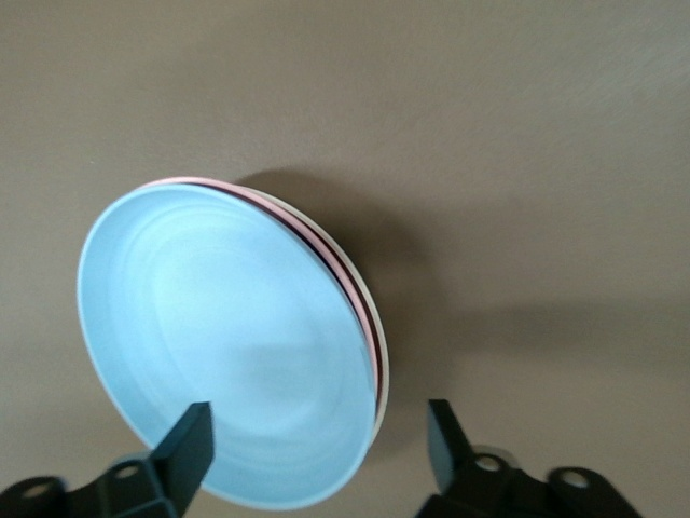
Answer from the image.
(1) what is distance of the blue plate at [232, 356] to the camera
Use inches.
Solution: 10 inches
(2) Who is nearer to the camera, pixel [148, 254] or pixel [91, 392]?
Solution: pixel [148, 254]
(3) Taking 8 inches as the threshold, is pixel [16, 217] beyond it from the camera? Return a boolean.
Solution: true
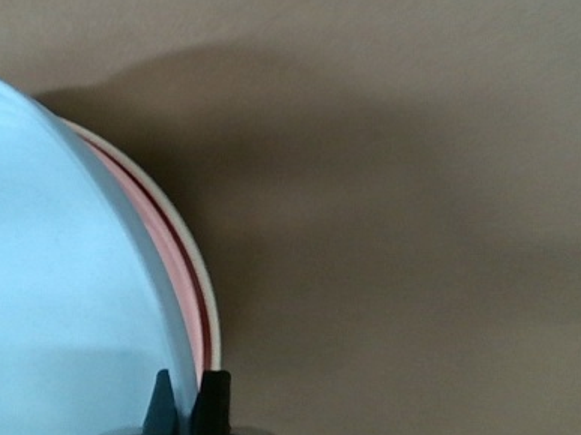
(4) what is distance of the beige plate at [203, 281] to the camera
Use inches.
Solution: 9 inches
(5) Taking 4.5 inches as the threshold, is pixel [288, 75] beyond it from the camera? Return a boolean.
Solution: true
